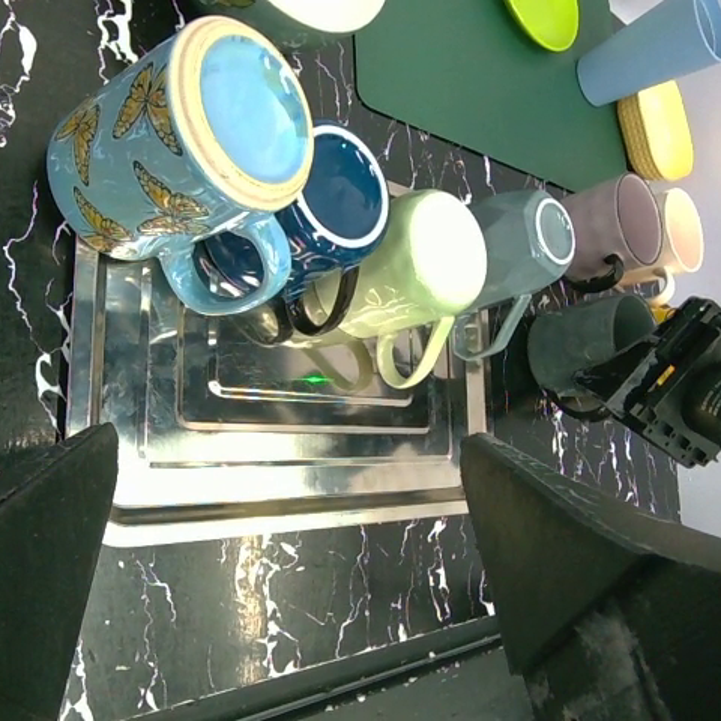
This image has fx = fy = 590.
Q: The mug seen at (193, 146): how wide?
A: 0.128 meters
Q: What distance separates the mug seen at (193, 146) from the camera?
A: 0.229 meters
